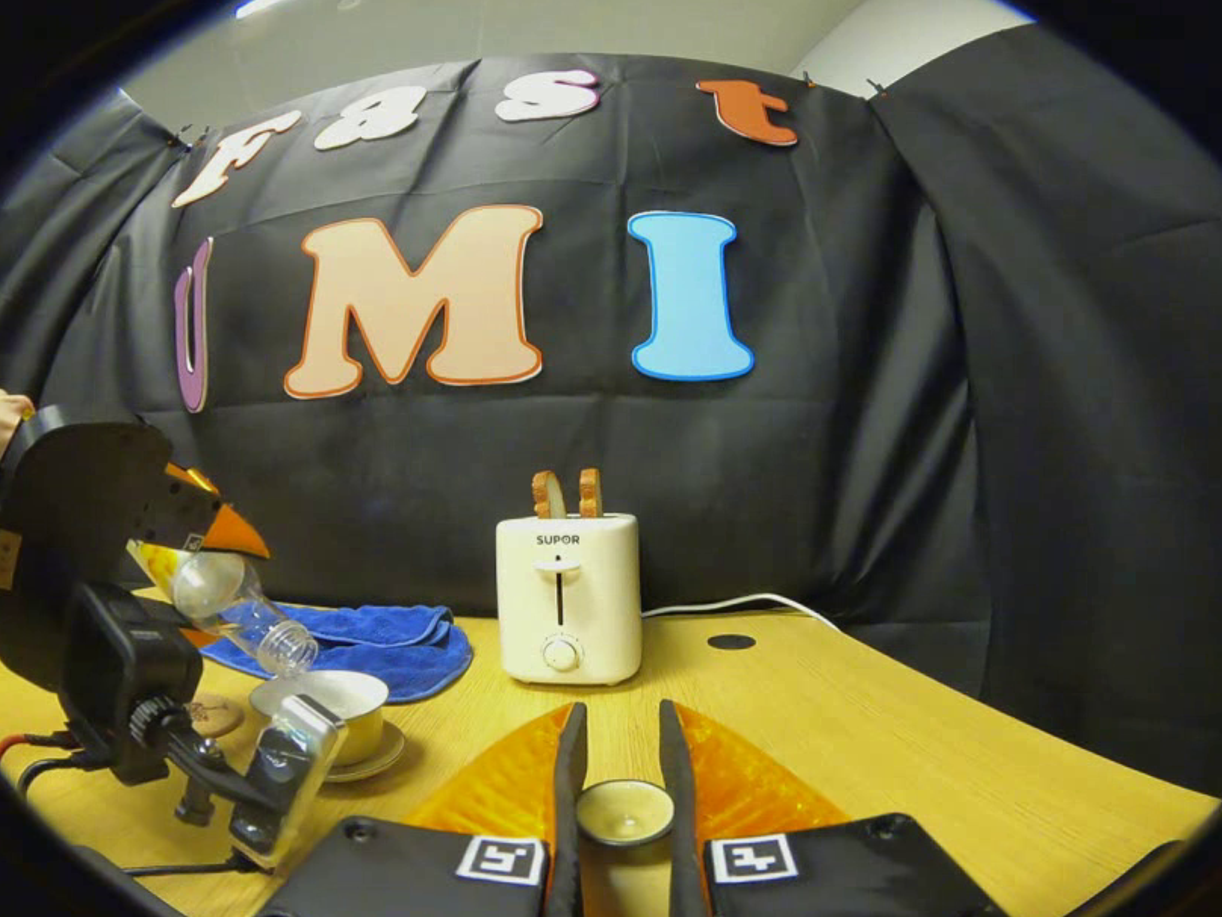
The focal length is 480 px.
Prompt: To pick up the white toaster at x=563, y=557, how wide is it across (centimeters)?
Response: ~13 cm

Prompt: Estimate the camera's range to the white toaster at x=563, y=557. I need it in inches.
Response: ~17 in

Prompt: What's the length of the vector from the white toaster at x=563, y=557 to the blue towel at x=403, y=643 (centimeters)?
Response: ~23 cm

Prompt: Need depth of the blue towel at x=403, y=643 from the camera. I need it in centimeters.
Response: ~47 cm

